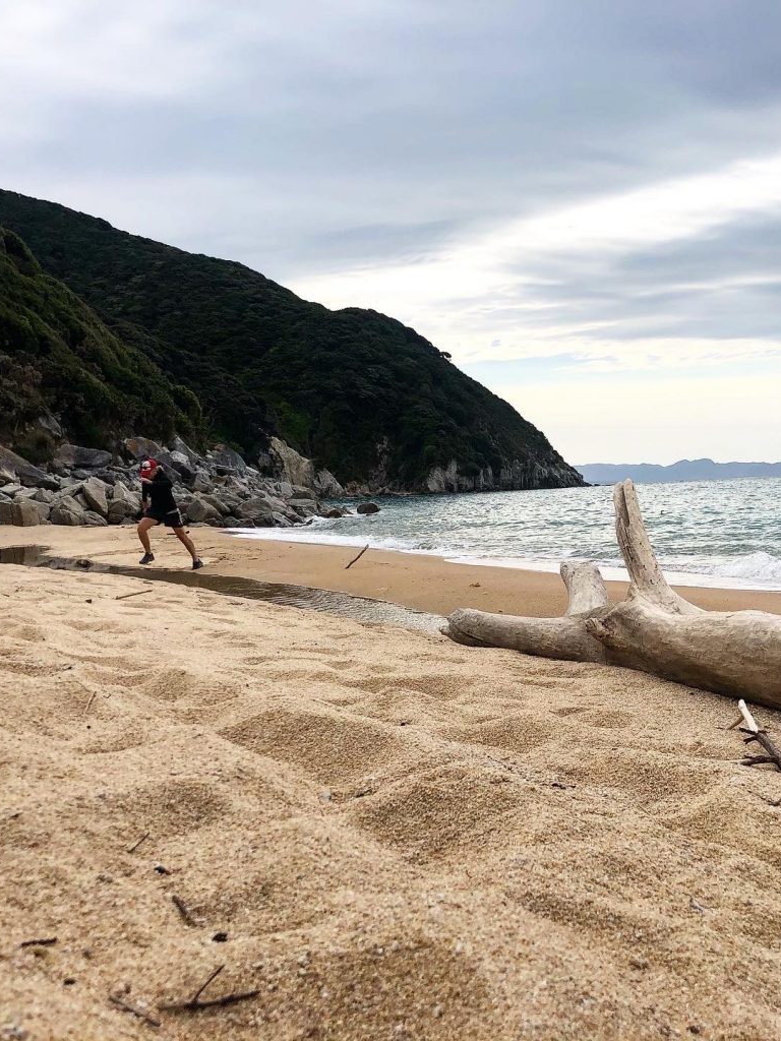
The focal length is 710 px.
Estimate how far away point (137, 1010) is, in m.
1.320
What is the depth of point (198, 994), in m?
1.374
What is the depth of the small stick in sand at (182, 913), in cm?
165.4
